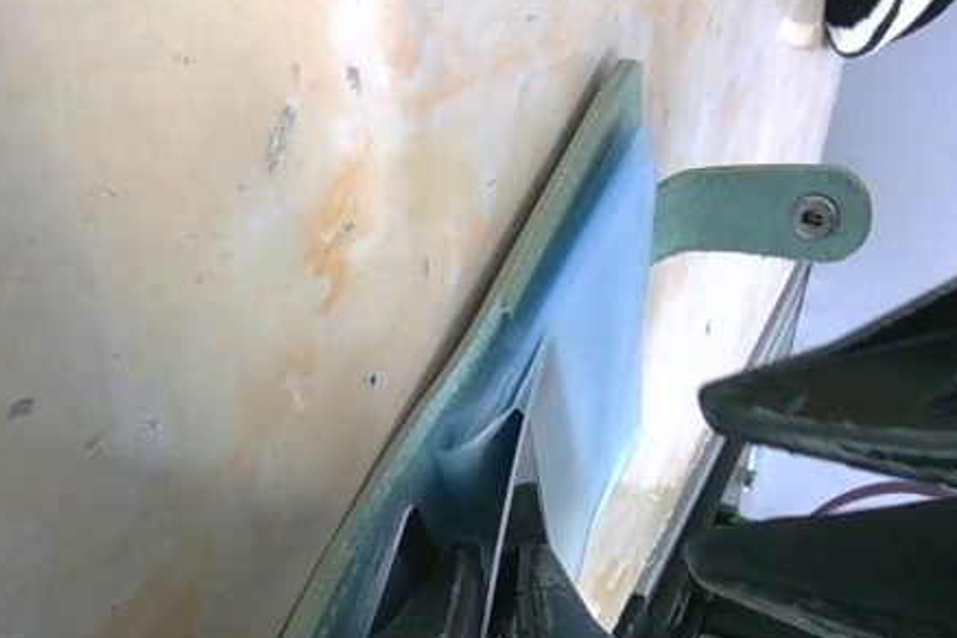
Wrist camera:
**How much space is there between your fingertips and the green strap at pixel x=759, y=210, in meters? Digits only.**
0.102

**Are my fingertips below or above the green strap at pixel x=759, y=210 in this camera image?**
below

